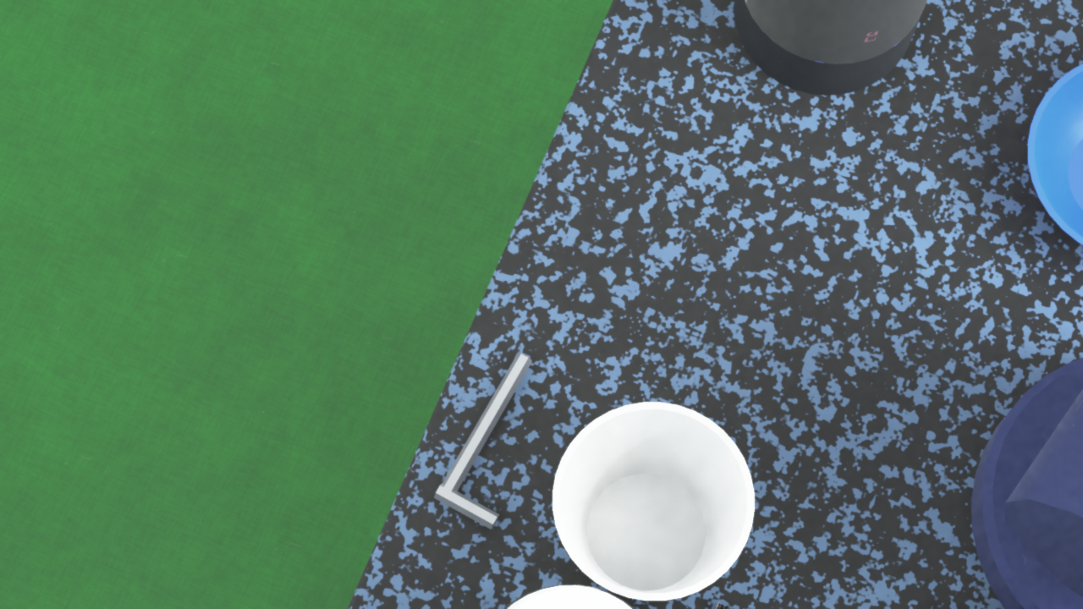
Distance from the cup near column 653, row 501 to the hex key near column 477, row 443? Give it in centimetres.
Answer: 8.4 cm
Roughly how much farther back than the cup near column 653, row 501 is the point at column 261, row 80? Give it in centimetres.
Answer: 74.4 cm
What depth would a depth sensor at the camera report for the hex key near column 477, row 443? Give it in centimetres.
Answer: 106.0 cm
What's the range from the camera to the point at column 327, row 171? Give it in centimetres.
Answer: 177.9 cm
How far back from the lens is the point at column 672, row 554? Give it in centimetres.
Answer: 104.9 cm
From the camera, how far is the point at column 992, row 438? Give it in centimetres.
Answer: 104.2 cm
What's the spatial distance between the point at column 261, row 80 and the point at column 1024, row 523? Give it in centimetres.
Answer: 98.3 cm
